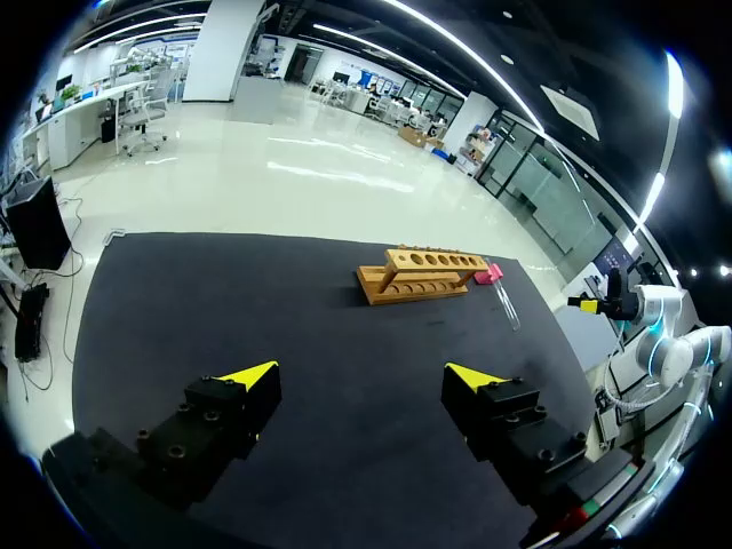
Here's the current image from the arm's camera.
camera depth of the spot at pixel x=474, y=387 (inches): 3
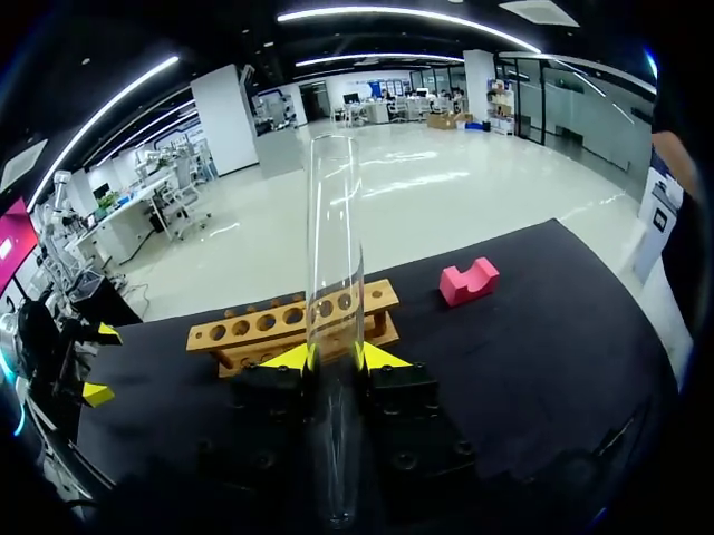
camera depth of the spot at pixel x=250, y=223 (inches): 95
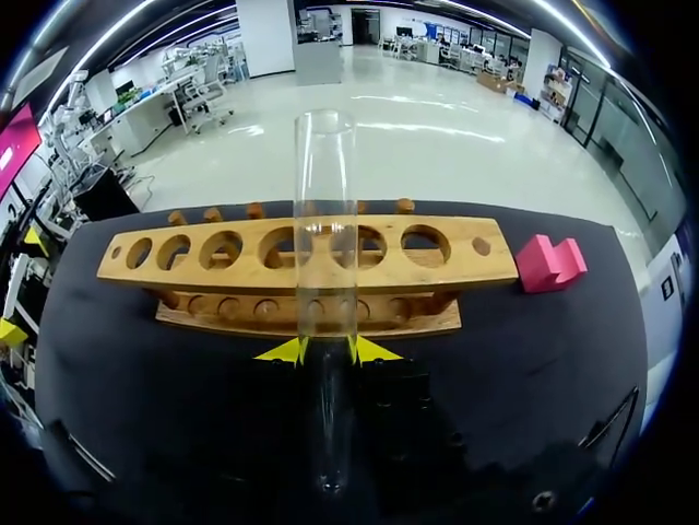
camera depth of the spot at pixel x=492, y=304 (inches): 6
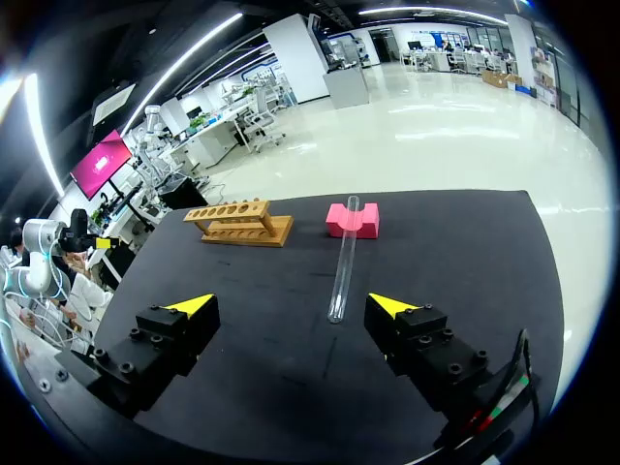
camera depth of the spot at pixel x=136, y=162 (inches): 121
